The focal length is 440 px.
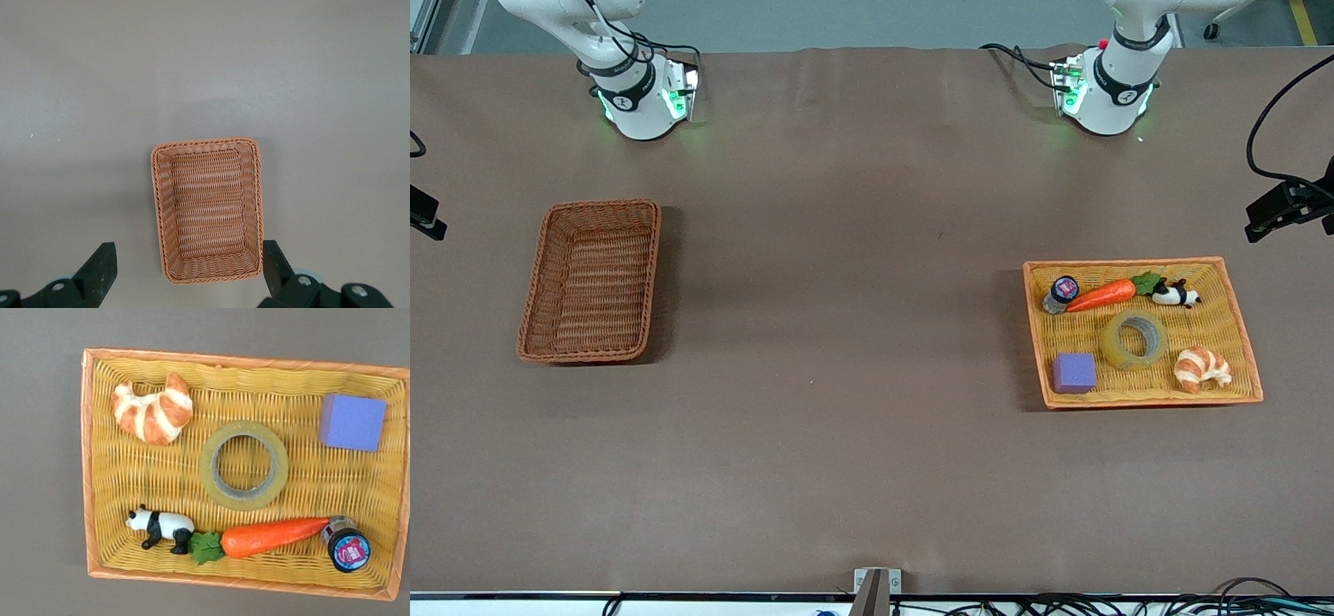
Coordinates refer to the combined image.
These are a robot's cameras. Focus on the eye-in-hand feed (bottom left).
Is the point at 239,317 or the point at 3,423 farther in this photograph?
the point at 3,423

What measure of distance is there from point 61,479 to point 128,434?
0.389 ft

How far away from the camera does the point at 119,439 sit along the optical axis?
58.8 cm

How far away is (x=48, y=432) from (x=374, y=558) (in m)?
0.467

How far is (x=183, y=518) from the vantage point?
581 millimetres

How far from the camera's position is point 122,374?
56.6 centimetres

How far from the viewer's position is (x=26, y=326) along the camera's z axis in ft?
1.950

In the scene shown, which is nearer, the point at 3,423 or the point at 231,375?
the point at 231,375

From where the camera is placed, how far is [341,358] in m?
0.559

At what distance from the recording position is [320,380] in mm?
526

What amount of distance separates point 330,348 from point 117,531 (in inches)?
14.64

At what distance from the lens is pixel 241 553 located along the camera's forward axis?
566 mm

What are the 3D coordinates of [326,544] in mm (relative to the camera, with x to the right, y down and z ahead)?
(152, 104, 534)

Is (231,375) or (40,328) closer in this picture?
(231,375)

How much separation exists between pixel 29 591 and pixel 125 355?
0.371 m

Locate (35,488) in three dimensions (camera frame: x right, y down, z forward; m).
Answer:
(-0.236, 0.038, 0.620)

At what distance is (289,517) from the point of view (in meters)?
0.585
